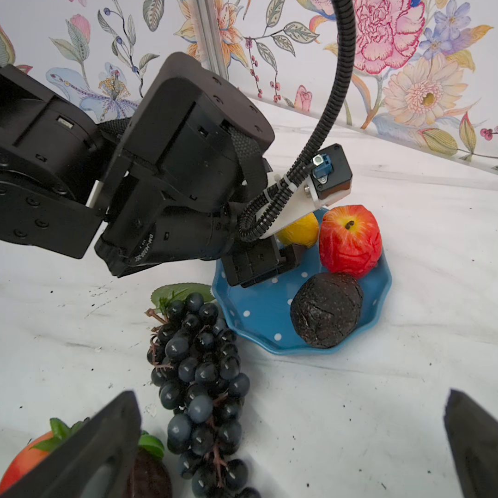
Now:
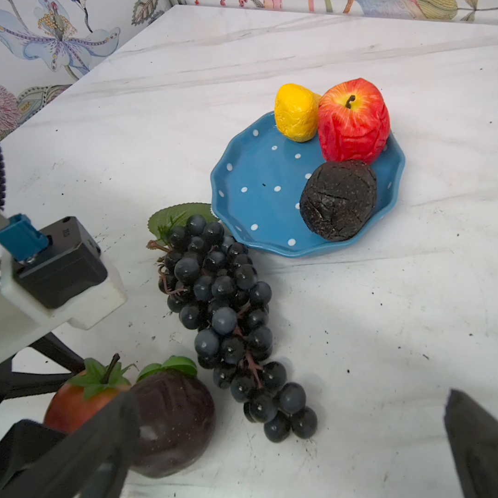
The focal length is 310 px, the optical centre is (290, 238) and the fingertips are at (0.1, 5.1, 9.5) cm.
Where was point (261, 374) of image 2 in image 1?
[224, 471]
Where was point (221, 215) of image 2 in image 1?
[219, 296]
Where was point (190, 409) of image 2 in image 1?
out of view
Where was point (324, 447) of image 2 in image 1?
out of view
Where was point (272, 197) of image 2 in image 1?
[268, 288]
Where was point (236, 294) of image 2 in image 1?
[217, 382]
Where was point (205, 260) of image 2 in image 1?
[195, 339]
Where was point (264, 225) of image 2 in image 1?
[256, 314]
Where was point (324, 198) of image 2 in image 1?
[312, 309]
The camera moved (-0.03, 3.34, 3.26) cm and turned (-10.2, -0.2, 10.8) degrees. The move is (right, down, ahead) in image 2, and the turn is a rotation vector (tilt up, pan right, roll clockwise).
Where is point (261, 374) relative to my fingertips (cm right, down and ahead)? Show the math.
In image 1: (224, 471)
Lens distortion: small, but non-square pixels can throw off triangulation
Estimated depth: about 22.8 cm
Right of the camera: about -2.1 cm
Down from the camera: about 9.3 cm
Offset = (right, down, depth) - fingertips = (-2.1, 9.3, 22.8) - (0.1, 5.1, 9.5) = (-2.2, 4.2, 13.3) cm
Between the fingers? no
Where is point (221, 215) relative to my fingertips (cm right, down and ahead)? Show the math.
In image 1: (219, 296)
Lens distortion: small, but non-square pixels can throw off triangulation
Estimated depth: about 30.4 cm
Right of the camera = (x - centre x) * depth / focal length = (221 - 290) * 30.4 / 310 = -6.8 cm
Down from the camera = (y - centre y) * depth / focal length = (215 - 238) * 30.4 / 310 = -2.3 cm
Offset = (right, down, depth) - fingertips = (-6.8, -2.3, 30.4) - (0.1, 5.1, 9.5) = (-6.9, -7.4, 20.9) cm
Between the fingers? no
